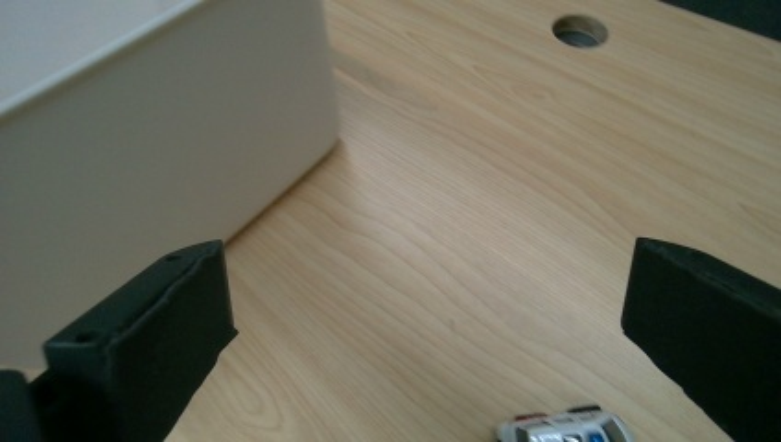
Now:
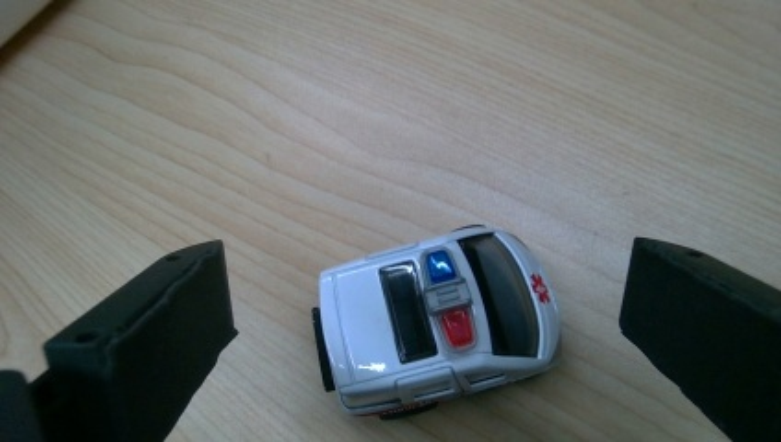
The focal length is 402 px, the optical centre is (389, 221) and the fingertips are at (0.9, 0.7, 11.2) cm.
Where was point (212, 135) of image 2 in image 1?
[413, 298]
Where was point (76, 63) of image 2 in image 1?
[315, 222]
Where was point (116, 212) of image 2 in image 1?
[349, 342]
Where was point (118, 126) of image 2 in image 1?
[347, 277]
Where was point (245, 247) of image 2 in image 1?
[438, 384]
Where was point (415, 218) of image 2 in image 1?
[548, 385]
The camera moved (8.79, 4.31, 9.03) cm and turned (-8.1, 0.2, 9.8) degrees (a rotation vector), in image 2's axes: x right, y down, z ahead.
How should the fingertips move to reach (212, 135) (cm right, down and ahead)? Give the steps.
Match in image 1: (413, 298)
Lens distortion: small
Corrected for the turn = (413, 298) rotated by (8.1, -0.2, -9.8) degrees = (419, 236)
Parallax in x = 419 − 212 = 207 px
Pixels from centre = 419 − 389 = 30 px
Depth = (focal length × move right − pixels from centre × move ahead) ÷ parallax = (402 × 8.79 − 30 × 9.03) ÷ 207 = (3533.58 − 270.9) ÷ 207 = 3262.68 ÷ 207 = 15.8 cm
Right of the camera = (x − centre x) × depth ÷ focal length = (212 − 389) × 15.8 ÷ 402 = -7.0 cm
Down from the camera = (y − centre y) × depth ÷ focal length = (135 − 221) × 15.8 ÷ 402 = -3.4 cm
Offset = (right, down, depth) − fingertips = (-7.0, -3.4, 15.8) − (0.9, 0.7, 11.2) = (-7.9, -4.1, 4.6) cm
Between the fingers? no
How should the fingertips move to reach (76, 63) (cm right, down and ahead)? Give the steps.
Match in image 1: (315, 222)
Lens distortion: small
Corrected for the turn = (315, 222) rotated by (8.1, -0.2, -9.8) degrees = (309, 178)
Parallax in x = 309 − 76 = 233 px
Pixels from centre = 309 − 389 = -80 px
Depth = (focal length × move right − pixels from centre × move ahead) ÷ parallax = (402 × 8.79 − (-80) × 9.03) ÷ 233 = (3533.58 − (-722.4)) ÷ 233 = 4255.98 ÷ 233 = 18.3 cm
Right of the camera ≈ -14.5 cm
Down from the camera ≈ -7.2 cm
Offset = (right, down, depth) − fingertips = (-14.5, -7.2, 18.3) − (0.9, 0.7, 11.2) = (-15.4, -7.9, 7.1) cm
Between the fingers? no
